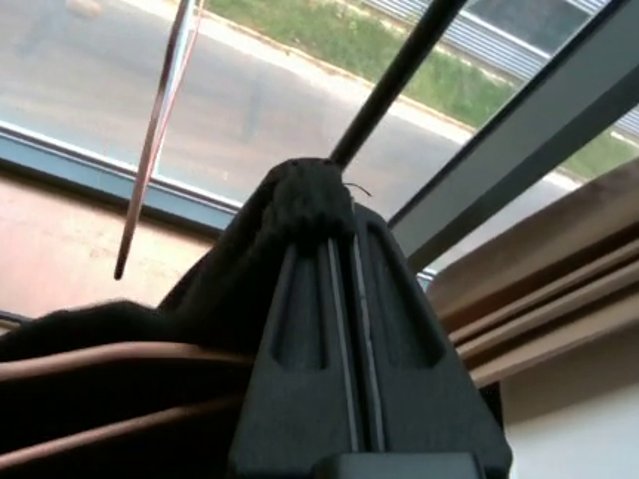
lens-to-pixel (539, 221) distance (inches): 43
pixel (519, 87) distance from lens (inches): 42
pixel (113, 119) vs pixel (124, 43) nearer: pixel (124, 43)
pixel (12, 249) distance from lens (inches): 42
